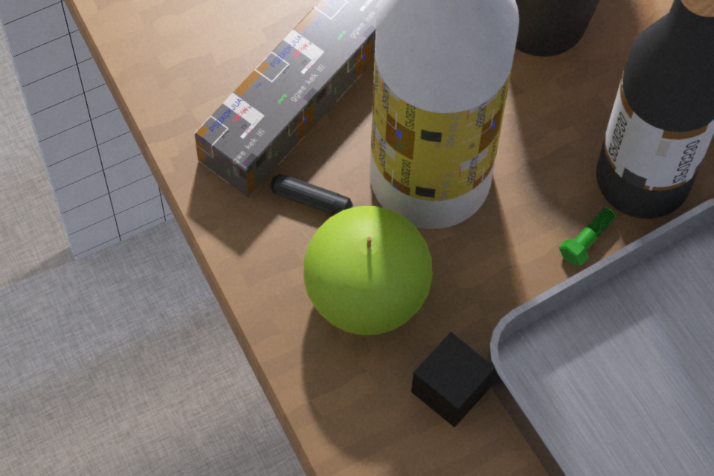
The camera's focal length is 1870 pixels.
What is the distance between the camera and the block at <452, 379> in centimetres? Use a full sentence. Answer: From the lens, the block at <452, 379> is about 107.1 cm away.
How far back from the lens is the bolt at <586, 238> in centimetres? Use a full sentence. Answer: The bolt at <586, 238> appears at a camera distance of 113.2 cm.
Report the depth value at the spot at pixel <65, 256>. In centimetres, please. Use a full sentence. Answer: Looking through the camera, the spot at pixel <65, 256> is about 216.1 cm away.
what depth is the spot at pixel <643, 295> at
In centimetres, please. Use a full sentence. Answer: The camera sees the spot at pixel <643, 295> at a depth of 112.7 cm.
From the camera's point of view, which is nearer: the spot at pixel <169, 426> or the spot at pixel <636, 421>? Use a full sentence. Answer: Of the spot at pixel <169, 426> and the spot at pixel <636, 421>, the camera is closer to the spot at pixel <636, 421>.
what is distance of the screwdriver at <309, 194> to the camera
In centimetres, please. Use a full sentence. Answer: The screwdriver at <309, 194> appears at a camera distance of 114.0 cm.
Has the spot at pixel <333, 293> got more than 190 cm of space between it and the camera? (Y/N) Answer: N.
